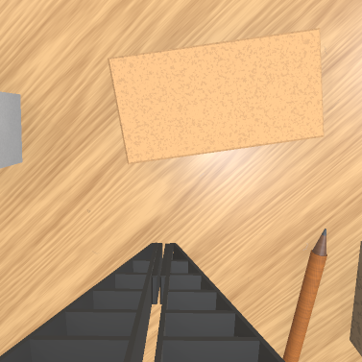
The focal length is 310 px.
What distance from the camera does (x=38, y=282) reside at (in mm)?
167

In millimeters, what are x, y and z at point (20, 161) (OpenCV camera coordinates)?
(-77, -9, 152)

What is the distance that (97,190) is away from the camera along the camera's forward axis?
0.156 metres

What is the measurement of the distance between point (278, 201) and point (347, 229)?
0.041m

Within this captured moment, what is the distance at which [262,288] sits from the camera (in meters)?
0.166

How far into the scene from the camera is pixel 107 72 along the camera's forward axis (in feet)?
0.475

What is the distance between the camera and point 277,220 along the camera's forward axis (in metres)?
0.158

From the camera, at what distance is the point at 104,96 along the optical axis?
14.7 cm

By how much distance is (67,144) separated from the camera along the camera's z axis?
152mm

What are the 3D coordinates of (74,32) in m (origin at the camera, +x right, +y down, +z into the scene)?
(-0.047, -0.066, 0.142)

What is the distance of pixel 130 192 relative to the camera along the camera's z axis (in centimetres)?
15.6

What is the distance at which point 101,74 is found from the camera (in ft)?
0.476

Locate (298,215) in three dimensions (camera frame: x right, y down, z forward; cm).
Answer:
(6.1, 1.8, 15.7)
